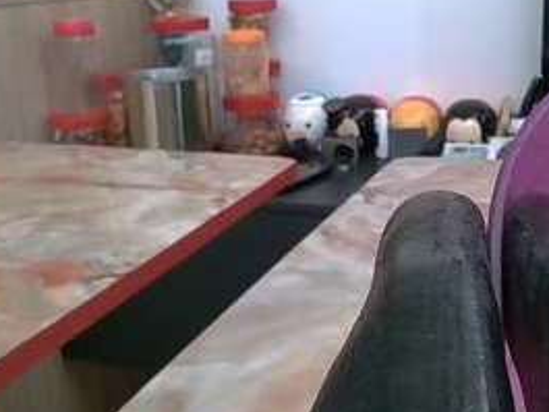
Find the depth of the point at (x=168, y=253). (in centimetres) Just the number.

70.6

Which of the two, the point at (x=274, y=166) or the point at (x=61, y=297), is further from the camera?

point at (x=274, y=166)

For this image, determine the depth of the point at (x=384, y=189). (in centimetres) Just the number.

83.4

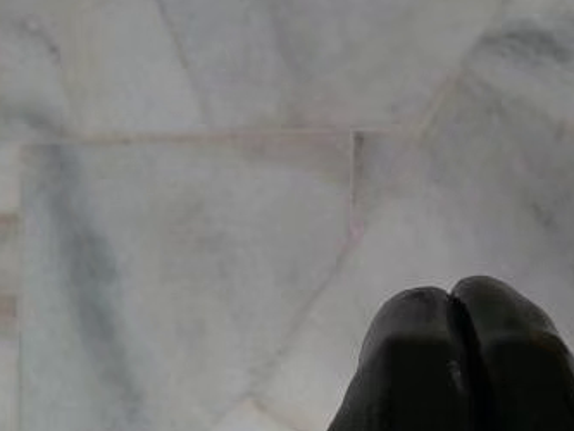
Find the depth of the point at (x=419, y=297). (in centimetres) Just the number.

8.9

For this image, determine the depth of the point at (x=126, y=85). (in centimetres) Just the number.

77.3

